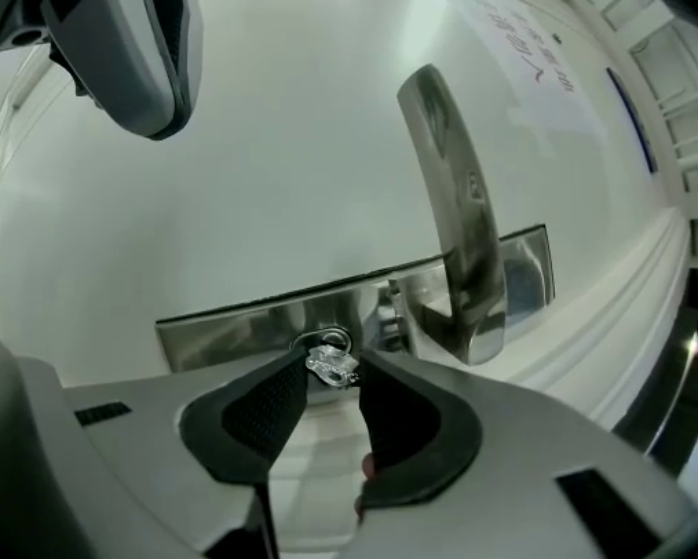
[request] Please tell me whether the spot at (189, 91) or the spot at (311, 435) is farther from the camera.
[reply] the spot at (311, 435)
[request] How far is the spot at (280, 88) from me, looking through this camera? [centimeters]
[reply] 11.8 centimeters
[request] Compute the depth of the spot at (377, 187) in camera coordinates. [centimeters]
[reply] 13.4 centimeters
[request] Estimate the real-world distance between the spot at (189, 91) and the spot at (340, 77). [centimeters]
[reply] 12.7 centimeters
